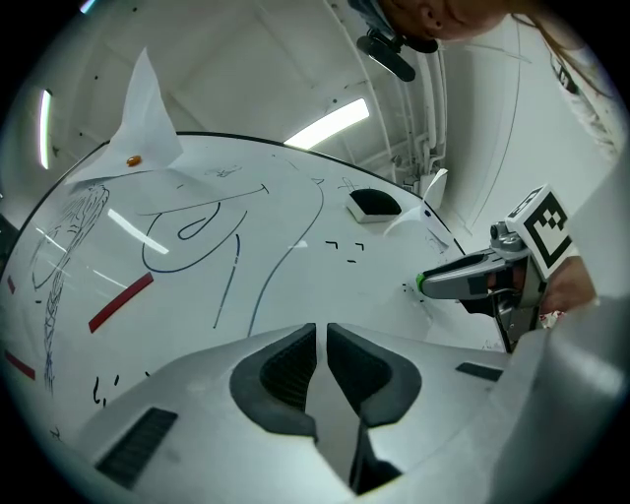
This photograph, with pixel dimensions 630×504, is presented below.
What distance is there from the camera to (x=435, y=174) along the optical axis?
1.79 metres

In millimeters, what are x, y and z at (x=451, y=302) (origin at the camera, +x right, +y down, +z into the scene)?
(249, 96, 211)

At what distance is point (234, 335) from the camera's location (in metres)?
0.09

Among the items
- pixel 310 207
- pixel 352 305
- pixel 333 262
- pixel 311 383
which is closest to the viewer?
pixel 311 383

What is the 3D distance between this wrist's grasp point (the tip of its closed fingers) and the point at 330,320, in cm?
1.8

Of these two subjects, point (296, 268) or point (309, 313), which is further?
point (296, 268)

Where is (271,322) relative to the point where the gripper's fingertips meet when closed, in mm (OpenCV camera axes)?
(-44, 3, -2)

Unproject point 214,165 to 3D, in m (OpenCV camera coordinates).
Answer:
(-0.167, -0.139, 0.193)

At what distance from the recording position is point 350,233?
0.21 m

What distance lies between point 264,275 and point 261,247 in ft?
0.10

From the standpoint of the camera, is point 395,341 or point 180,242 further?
point 180,242

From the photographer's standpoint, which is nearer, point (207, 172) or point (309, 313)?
point (309, 313)

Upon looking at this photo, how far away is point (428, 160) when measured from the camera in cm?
158.1

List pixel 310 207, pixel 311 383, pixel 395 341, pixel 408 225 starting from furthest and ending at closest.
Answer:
1. pixel 408 225
2. pixel 310 207
3. pixel 311 383
4. pixel 395 341

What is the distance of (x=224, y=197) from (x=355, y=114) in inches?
60.43

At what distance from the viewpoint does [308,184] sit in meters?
0.25

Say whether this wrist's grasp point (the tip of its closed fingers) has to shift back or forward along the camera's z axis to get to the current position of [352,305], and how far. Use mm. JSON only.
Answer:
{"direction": "forward", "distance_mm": 33}

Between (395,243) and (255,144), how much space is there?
1.220 ft

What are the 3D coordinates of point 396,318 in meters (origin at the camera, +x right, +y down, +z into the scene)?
(0.091, 0.078, 0.151)

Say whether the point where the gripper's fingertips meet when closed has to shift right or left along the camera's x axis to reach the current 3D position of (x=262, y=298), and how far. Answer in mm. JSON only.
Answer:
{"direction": "left", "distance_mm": 53}

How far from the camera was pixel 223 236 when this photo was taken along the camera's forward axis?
13.5 cm

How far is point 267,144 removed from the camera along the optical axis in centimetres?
31.0

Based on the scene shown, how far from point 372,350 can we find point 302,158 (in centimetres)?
37.3

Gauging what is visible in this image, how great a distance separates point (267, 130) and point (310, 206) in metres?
2.25

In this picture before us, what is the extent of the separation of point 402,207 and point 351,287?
1.117ft

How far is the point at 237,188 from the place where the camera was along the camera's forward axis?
0.595 ft

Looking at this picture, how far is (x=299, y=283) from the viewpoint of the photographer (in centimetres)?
13.7
